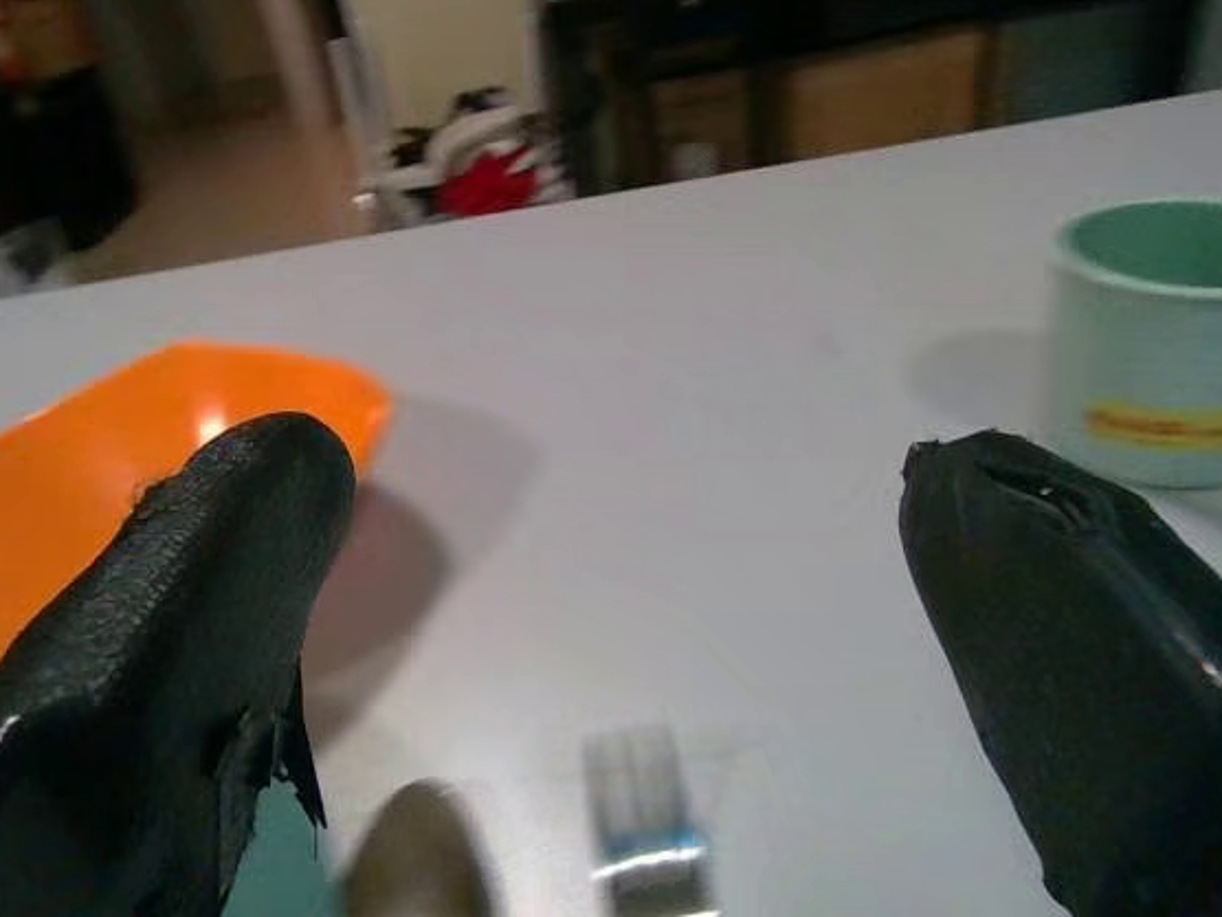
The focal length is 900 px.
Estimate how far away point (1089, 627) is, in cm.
7.0
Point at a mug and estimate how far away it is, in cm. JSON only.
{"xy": [1194, 390], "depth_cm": 29.1}
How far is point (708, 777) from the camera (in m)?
0.25
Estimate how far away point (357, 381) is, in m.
0.36
